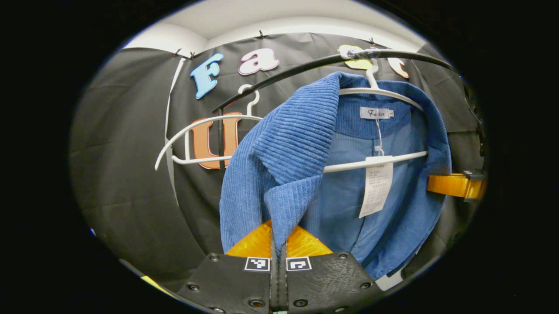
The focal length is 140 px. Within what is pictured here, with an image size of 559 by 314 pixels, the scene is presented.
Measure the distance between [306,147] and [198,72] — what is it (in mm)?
904

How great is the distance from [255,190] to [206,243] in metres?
0.95

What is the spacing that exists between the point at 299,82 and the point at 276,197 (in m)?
0.61

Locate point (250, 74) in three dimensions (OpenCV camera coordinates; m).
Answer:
(-0.137, -0.479, 0.555)

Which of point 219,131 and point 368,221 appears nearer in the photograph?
point 368,221

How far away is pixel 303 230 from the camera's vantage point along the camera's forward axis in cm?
10.5

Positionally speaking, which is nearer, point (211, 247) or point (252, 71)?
point (252, 71)

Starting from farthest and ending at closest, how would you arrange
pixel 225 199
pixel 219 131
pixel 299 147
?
pixel 219 131 > pixel 225 199 > pixel 299 147

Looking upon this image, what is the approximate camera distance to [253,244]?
8.6 centimetres

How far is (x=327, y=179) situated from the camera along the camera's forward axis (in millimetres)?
137

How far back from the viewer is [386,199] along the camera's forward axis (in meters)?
0.14

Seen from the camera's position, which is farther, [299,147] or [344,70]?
[344,70]

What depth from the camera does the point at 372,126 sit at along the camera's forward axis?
12.9cm

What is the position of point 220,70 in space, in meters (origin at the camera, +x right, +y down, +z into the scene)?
(-0.320, -0.561, 0.561)

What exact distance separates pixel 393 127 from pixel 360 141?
5.7 cm

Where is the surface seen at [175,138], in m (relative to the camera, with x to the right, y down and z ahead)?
(-0.156, -0.039, 0.167)

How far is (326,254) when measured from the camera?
0.06 meters

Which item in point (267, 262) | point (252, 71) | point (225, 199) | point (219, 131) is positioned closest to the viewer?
point (267, 262)

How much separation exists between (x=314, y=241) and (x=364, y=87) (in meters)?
0.18

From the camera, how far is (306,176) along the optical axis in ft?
0.33

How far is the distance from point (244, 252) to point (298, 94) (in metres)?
0.15

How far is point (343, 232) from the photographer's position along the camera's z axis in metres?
0.15

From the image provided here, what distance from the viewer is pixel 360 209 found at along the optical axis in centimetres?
13.9
